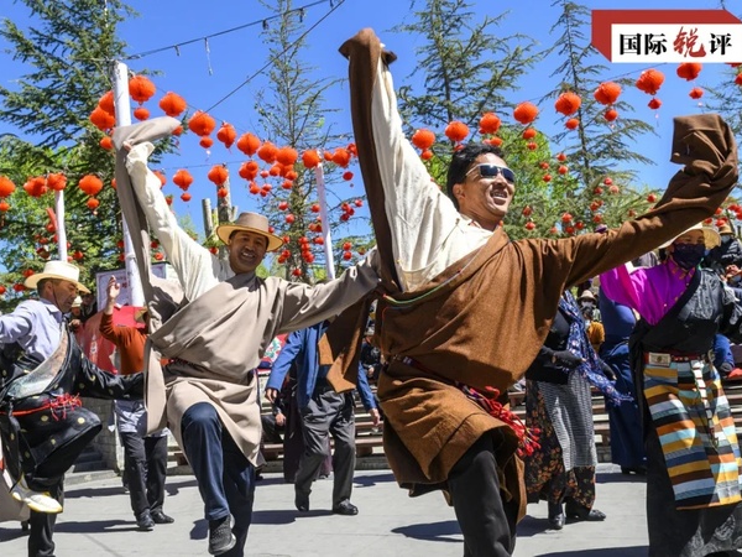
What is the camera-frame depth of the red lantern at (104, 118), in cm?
1074.2
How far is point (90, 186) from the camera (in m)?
12.492
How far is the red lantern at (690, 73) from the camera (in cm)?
1317.2
